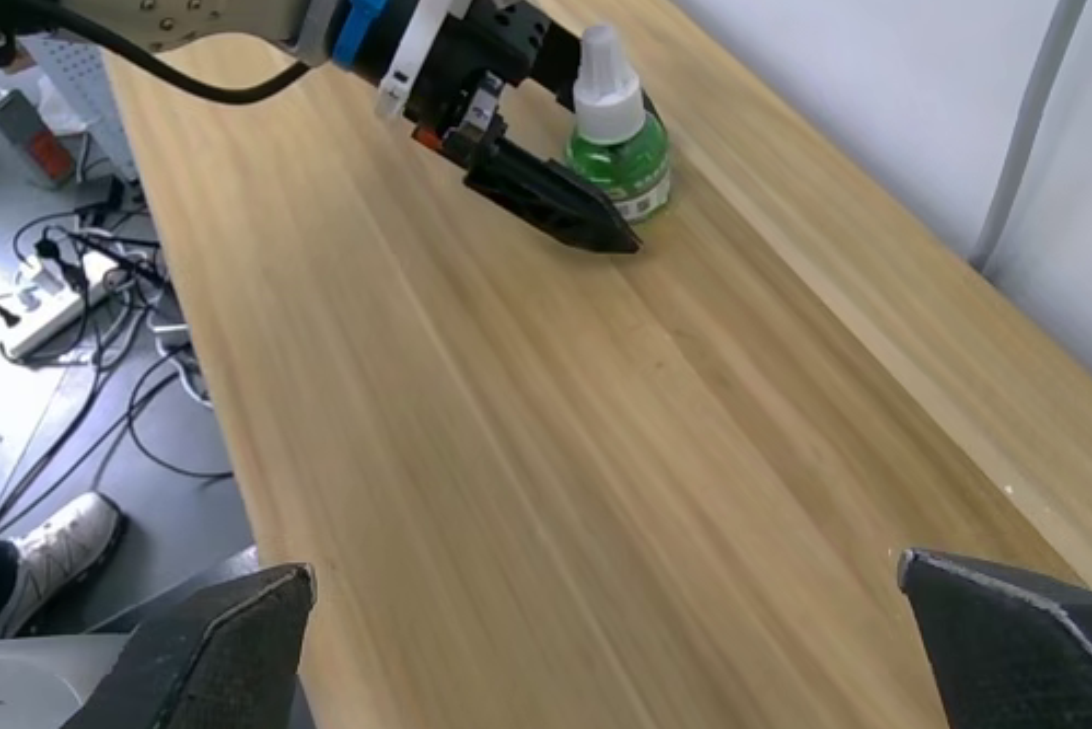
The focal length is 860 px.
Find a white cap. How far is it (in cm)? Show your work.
Position in the image: (609, 99)
Opposite edges: (599, 26), (615, 143)
Size in pixels = sqrt((615 - 599)**2 + (143 - 26)**2) = 118 px
True size ~ 4.8 cm
Depth = focal length * true size / size in pixels = 860 * 4.8 / 118 = 35.0 cm
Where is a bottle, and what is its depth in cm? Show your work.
Position in the image: (618, 149)
Opposite edges: (580, 73), (651, 216)
Size in pixels = sqrt((651 - 580)**2 + (216 - 73)**2) = 160 px
True size ~ 7.3 cm
Depth = focal length * true size / size in pixels = 860 * 7.3 / 160 = 39.2 cm
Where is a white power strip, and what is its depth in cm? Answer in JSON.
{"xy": [53, 311], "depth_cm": 131.7}
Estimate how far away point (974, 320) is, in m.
0.34
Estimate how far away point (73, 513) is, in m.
1.11
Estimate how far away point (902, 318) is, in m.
0.35
